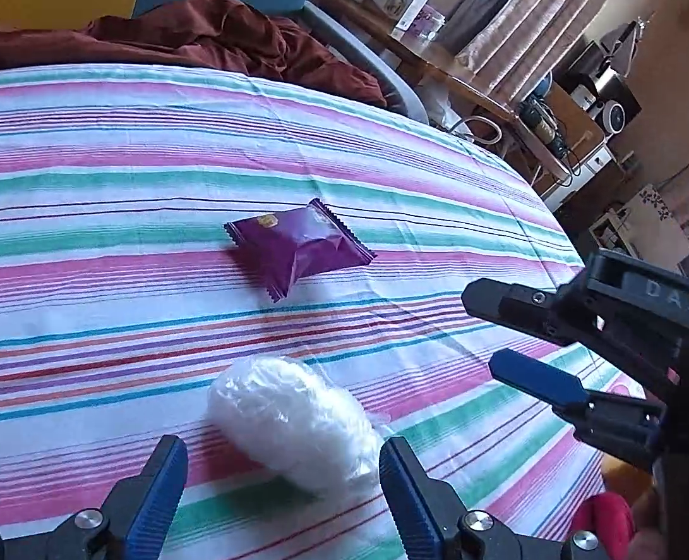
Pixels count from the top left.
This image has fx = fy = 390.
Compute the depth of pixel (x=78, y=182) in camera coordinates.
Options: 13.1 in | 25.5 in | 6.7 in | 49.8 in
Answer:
6.7 in
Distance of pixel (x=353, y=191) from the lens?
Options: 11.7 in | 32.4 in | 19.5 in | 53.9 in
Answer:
11.7 in
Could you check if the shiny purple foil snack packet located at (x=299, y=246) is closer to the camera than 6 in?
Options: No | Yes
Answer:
No
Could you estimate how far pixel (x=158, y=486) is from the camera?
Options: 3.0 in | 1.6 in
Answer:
3.0 in
